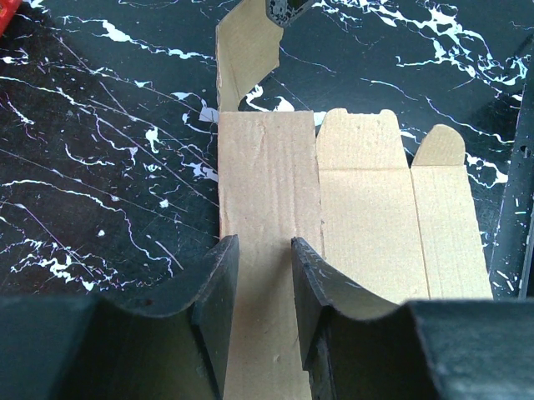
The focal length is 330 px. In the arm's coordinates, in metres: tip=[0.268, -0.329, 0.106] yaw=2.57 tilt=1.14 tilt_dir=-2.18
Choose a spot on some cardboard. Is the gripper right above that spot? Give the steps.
Cardboard: pixel (269, 196)
Where the gripper would land: (263, 246)
Error right in the picture ≈ 0.002 m
Error up in the picture ≈ 0.024 m
Picture right, in the arm's axes = (cos(yaw), sin(yaw)) = (cos(2.57), sin(2.57)) = (-0.841, 0.541)
Picture up, in the arm's axes = (-sin(yaw), cos(yaw)) = (-0.541, -0.841)
Move = error right × picture right + error up × picture up = 0.002 × (-0.841, 0.541) + 0.024 × (-0.541, -0.841) = (-0.015, -0.019) m
Goal = tip + move = (0.268, -0.329) + (-0.015, -0.019) = (0.253, -0.348) m
Distance to move = √((-0.015)² + (-0.019)²) = 0.024 m
Lined up (within 0.02 m)? 0.024 ≥ 0.02, so no
